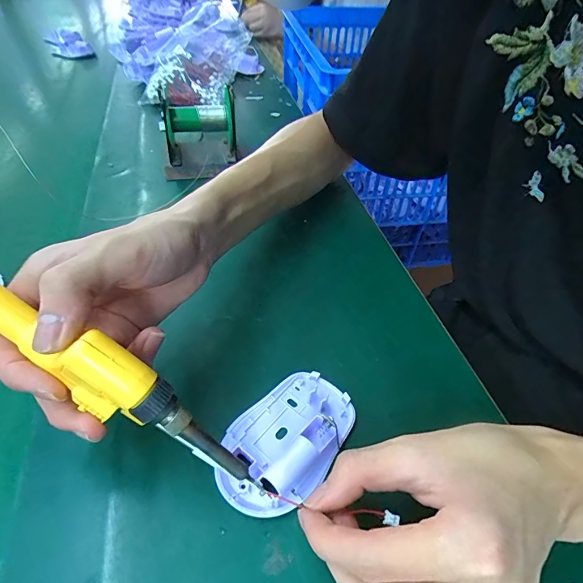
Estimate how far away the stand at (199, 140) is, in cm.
43.6
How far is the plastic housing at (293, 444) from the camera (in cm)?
23.0
